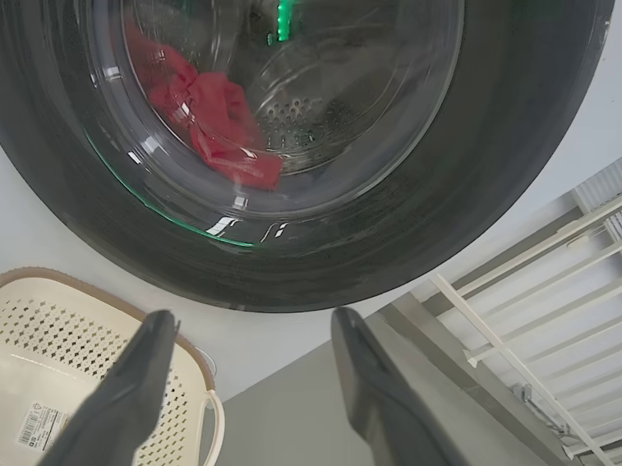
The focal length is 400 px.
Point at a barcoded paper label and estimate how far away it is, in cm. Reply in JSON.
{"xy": [44, 419], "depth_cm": 50.2}
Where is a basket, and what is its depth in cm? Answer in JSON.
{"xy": [38, 333], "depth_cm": 51.8}
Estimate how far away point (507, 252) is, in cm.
154.8
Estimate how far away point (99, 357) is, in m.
0.558
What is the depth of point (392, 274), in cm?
40.0
